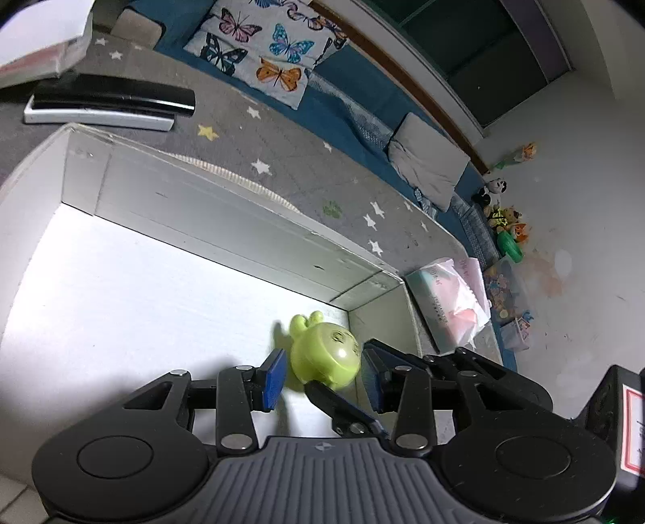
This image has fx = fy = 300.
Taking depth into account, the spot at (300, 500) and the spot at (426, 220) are 61.6 centimeters apart.
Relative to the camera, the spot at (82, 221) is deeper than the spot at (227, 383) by 5.9 centimeters.
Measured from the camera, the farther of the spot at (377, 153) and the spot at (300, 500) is the spot at (377, 153).
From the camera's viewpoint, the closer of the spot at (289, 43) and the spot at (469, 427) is the spot at (469, 427).
